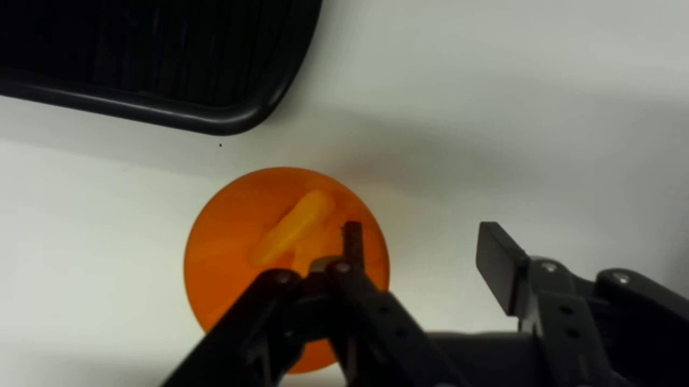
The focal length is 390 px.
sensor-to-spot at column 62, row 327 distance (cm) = 24.2
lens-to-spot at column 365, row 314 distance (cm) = 9.5
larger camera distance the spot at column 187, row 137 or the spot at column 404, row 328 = spot at column 187, row 137
